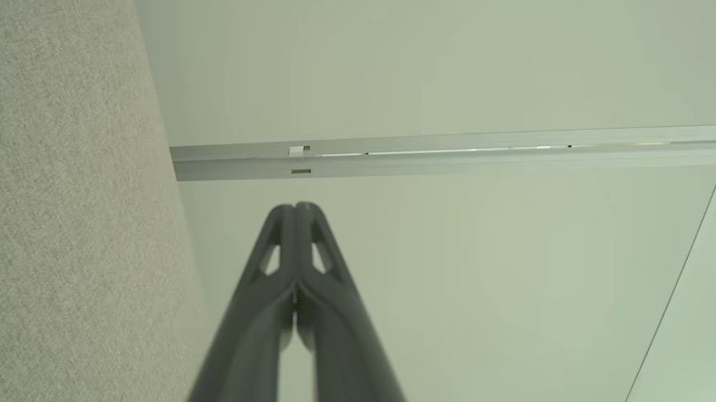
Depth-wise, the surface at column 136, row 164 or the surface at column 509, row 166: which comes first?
the surface at column 136, row 164
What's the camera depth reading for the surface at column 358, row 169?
770 mm
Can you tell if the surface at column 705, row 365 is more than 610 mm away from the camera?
yes
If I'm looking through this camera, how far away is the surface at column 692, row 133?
743 mm
